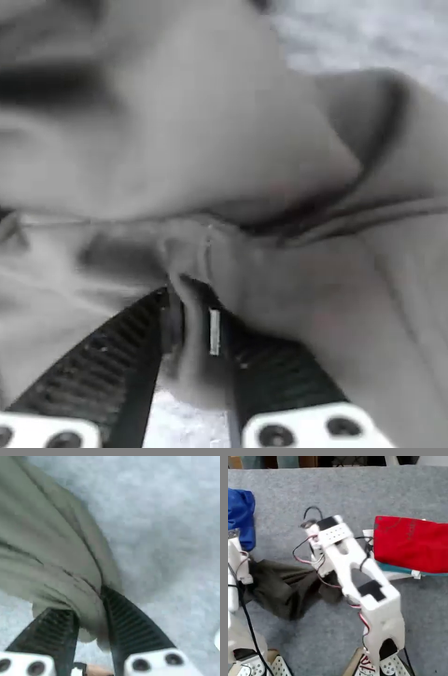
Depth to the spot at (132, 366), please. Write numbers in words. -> ninety-two millimetres
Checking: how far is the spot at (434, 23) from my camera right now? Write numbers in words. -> ninety-four millimetres
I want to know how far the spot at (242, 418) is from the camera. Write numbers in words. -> eighty millimetres
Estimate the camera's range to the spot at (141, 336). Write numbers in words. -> one hundred three millimetres
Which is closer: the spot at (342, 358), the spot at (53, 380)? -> the spot at (53, 380)
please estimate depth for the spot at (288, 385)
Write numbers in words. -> eighty-eight millimetres
